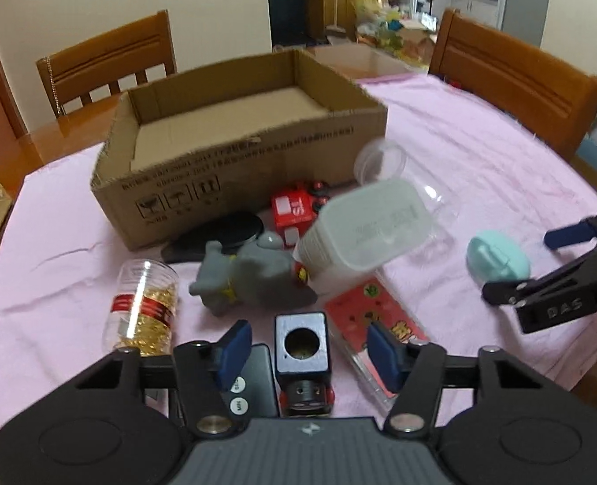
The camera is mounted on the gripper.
How far away from the viewer does the white bottle at [367, 229] sit? Use inches. around 6.5 in
Please identify which of the surface at [308, 88] and the grey elephant toy at [248, 278] is nearest the camera. the grey elephant toy at [248, 278]
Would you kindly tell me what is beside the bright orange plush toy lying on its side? The plush toy is grey, not orange.
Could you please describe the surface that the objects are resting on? They are on a table covered with a pale pink cloth.
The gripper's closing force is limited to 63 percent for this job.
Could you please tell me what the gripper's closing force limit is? 63 percent
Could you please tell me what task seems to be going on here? A gripper seems to be picking up assorted items from a table, possibly to put them in a box.
